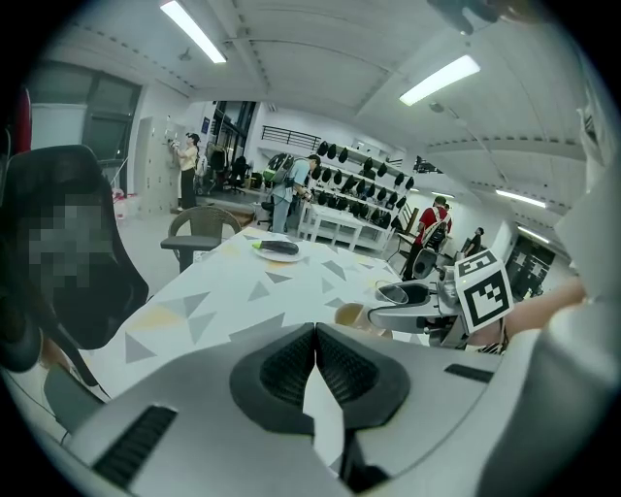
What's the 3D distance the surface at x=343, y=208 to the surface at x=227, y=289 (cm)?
around 261 centimetres

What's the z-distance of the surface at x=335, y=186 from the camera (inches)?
around 99 inches

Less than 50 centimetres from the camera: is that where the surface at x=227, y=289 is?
yes

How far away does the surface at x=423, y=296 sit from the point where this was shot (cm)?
around 20 centimetres

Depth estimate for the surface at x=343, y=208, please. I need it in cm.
around 264 centimetres

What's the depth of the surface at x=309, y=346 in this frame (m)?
around 0.09 metres

